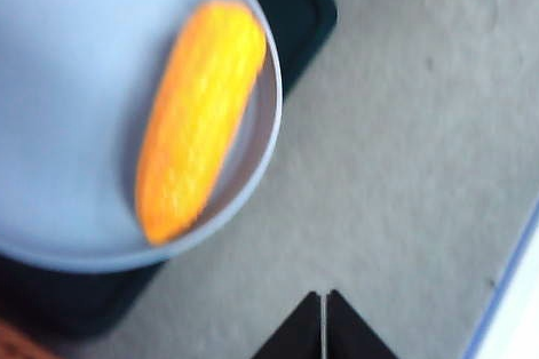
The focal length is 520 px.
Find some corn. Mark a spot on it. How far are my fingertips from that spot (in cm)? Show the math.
Where the fingertips would meet: pixel (328, 304), depth ~ 12.3 cm
Corn: pixel (199, 116), depth ~ 27.5 cm
Ahead = object depth - fingertip depth = 27.5 - 12.3 = 15.2 cm
Right of the fingertips ~ -6.7 cm
Down from the fingertips ~ -6.4 cm
Straight-line distance = sqrt(ahead**2 + right**2 + down**2) = sqrt(15.2**2 + (-6.7)**2 + (-6.4)**2) = 17.8 cm
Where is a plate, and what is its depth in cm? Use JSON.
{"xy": [42, 77], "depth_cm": 30.4}
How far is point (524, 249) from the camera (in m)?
0.390
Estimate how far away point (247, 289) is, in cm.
32.3
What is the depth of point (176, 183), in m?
0.275
